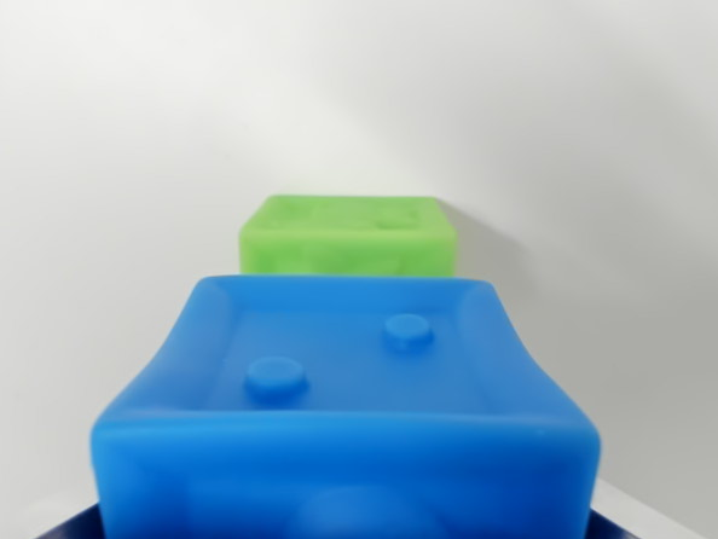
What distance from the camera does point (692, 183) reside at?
0.19m

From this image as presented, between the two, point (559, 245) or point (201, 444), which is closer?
point (201, 444)

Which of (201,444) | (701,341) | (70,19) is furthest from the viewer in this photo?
(701,341)

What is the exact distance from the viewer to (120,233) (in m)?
0.20

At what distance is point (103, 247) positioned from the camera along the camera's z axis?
0.653ft

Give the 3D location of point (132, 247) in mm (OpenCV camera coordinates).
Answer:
(-73, -7, 199)

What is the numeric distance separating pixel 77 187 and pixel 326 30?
9.2cm

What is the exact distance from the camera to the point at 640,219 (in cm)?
19.7

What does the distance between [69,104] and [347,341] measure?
0.14 meters

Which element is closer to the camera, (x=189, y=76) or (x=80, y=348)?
(x=189, y=76)

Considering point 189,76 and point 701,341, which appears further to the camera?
point 701,341

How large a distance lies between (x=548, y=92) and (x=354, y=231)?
0.08m

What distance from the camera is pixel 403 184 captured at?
19.4 cm

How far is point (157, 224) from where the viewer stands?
0.646 ft

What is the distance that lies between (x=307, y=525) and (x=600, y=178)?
0.16 metres

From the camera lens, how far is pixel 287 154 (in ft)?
0.63

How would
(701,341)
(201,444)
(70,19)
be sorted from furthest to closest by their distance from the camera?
(701,341), (70,19), (201,444)

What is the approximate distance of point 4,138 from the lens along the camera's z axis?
19.0 centimetres

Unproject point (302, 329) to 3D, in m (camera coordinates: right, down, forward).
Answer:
(-0.009, 0.009, 0.095)

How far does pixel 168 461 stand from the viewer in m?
0.07

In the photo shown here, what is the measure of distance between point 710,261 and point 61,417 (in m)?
0.23

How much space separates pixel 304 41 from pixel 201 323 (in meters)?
0.12

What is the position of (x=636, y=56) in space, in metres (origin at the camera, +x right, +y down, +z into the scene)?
(0.082, -0.063, 0.183)
